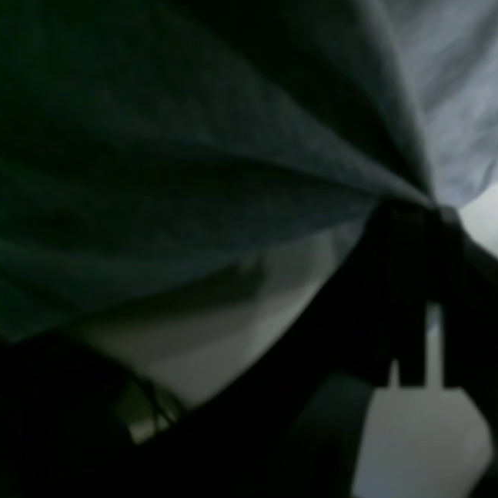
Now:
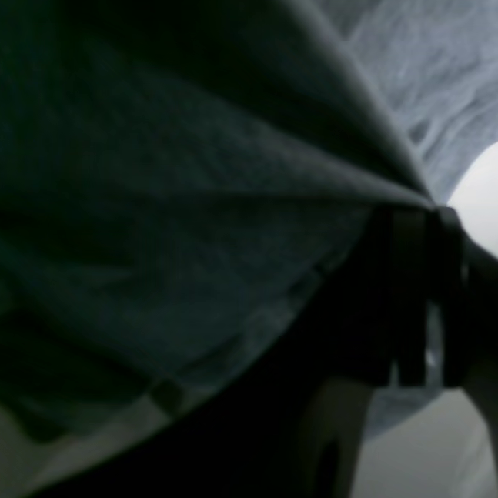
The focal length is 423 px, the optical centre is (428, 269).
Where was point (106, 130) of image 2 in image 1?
moved
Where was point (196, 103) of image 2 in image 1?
moved
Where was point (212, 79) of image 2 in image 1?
moved
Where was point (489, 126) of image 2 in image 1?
out of view
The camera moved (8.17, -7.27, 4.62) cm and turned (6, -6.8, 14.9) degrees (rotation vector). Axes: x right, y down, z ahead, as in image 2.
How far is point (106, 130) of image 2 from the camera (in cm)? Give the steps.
In image 1: it moved, so can't triangulate
Estimated depth ≈ 10.8 cm
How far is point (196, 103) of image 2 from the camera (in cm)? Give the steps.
In image 1: it moved, so can't triangulate
Estimated depth ≈ 11.5 cm
